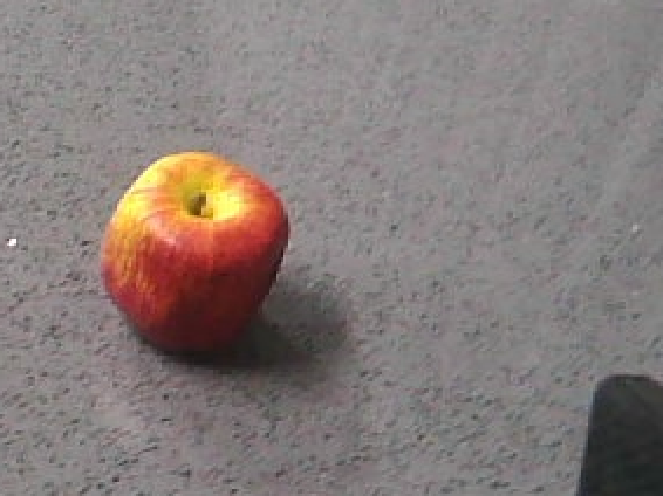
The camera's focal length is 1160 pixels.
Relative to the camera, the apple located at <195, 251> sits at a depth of 41.6 cm.
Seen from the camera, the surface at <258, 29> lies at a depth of 66.9 cm.
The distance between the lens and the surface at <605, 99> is 67.6 cm.
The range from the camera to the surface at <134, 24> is 64.9 cm.
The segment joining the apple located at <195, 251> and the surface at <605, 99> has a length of 34.0 cm.
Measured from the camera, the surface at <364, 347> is 48.4 cm away.
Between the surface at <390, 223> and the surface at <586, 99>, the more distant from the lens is the surface at <586, 99>.
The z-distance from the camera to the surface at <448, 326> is 50.4 cm.
